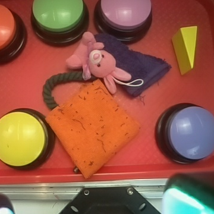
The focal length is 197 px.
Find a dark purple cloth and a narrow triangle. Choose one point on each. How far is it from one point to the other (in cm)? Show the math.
Dark purple cloth: pixel (139, 67), depth ≈ 27.2 cm
Narrow triangle: pixel (188, 46), depth ≈ 26.5 cm
Difference across the image ≈ 7.3 cm
Depth difference = 27.2 - 26.5 = 0.7 cm
Straight-line distance = sqrt(difference across the image^2 + depth difference^2) = sqrt(7.3^2 + 0.7^2) = 7.3 cm
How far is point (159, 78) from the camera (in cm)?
28.2
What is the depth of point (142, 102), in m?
0.291
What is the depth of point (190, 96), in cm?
29.4
